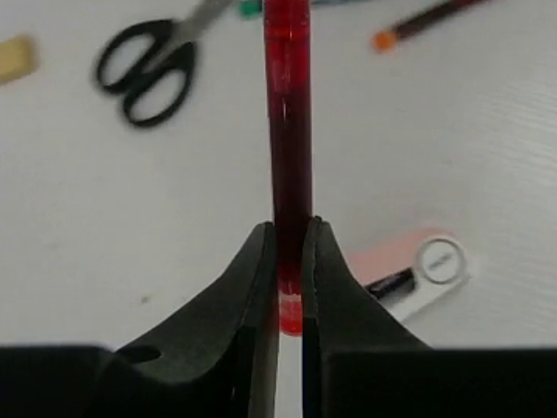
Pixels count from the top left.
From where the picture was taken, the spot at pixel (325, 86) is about 0.335 metres away.
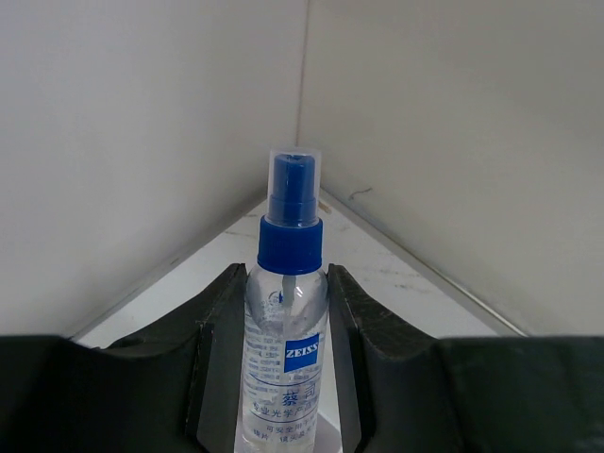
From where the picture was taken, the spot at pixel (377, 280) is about 0.438 metres away.
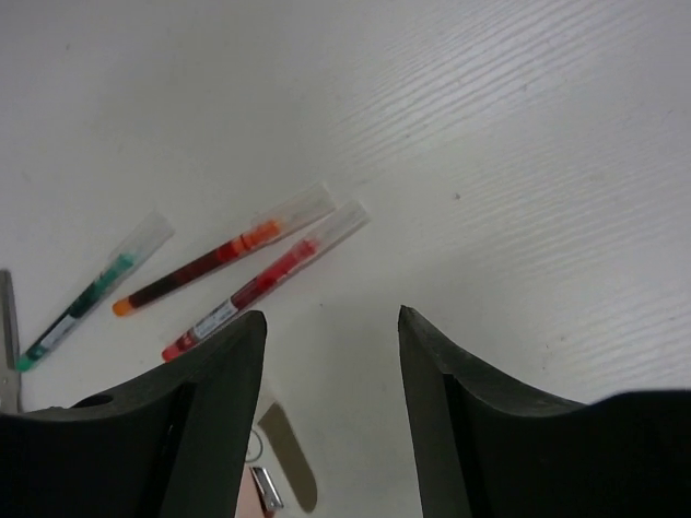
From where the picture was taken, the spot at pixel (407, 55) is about 0.201 metres away.
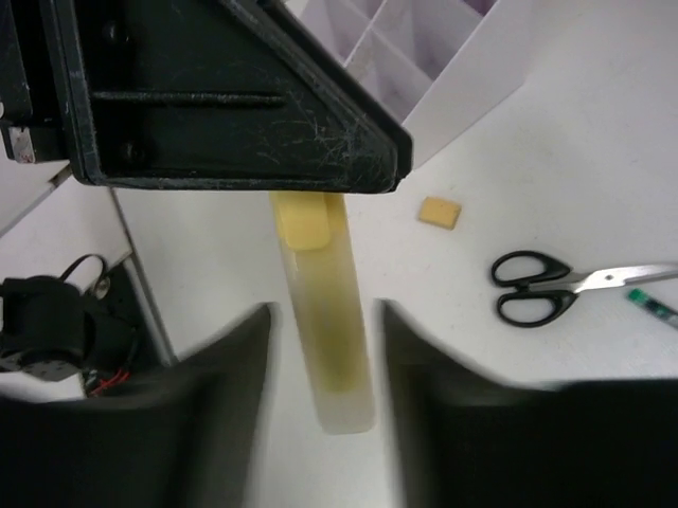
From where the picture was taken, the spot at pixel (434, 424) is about 0.065 metres away.
